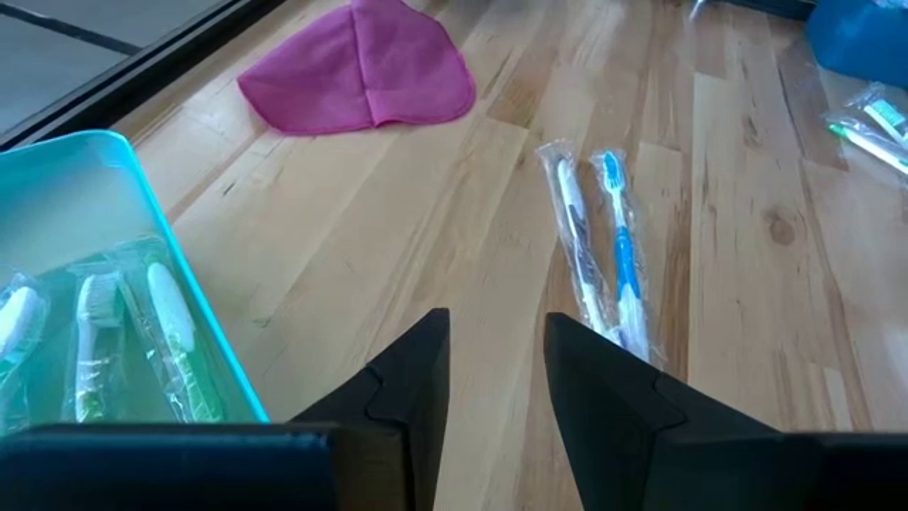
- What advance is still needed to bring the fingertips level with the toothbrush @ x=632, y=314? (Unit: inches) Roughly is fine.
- 6 in.
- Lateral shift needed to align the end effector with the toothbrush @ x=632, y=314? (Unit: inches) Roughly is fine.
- Right by 4 in.
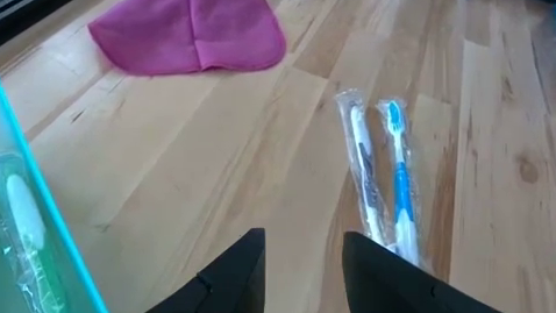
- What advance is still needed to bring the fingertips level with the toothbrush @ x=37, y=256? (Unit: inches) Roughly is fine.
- 3 in.
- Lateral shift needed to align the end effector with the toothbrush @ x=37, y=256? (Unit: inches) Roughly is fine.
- Left by 6 in.
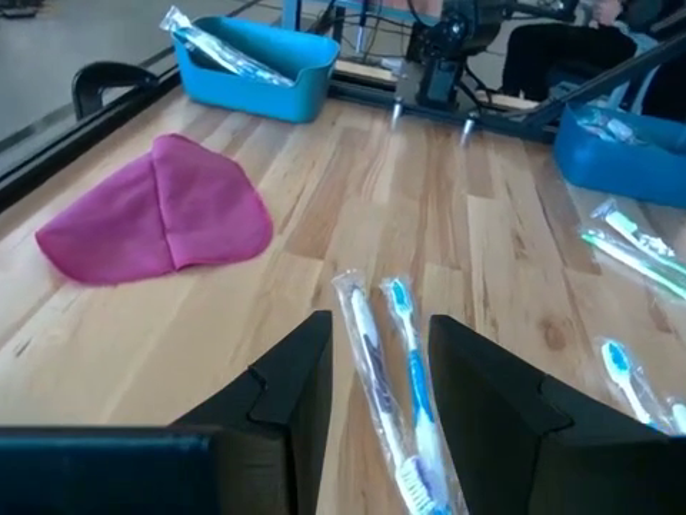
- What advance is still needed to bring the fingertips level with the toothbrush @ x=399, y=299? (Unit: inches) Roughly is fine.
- 9 in.
